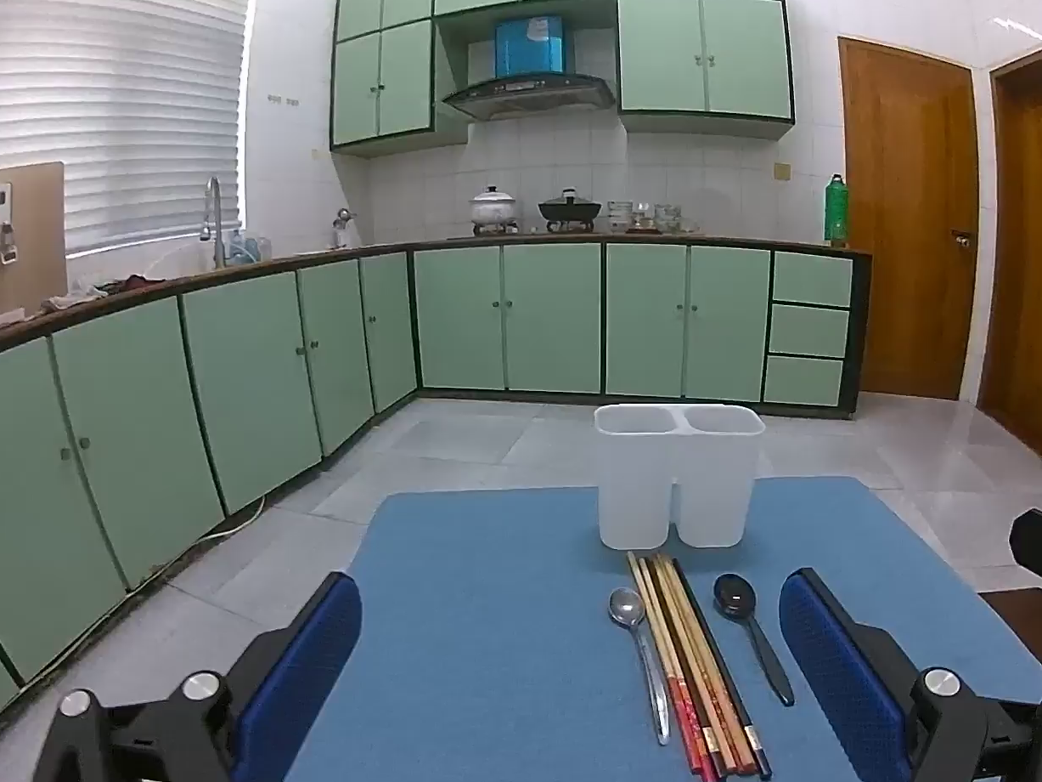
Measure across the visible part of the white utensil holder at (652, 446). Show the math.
Actual size ≈ 14.1 cm
Opposite edges: (598, 476), (754, 476)
Size in pixels = 754 − 598 = 156 px
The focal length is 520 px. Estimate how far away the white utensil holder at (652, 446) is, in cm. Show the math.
Depth = focal length × actual size / size in pixels = 520 × 14.1 / 156 = 47.0 cm
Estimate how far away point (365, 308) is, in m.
2.005
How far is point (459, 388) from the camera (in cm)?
252.3
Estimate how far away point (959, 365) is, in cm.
240.4
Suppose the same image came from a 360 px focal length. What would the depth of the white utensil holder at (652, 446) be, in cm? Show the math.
Depth = focal length × actual size / size in pixels = 360 × 14.1 / 156 = 32.5 cm
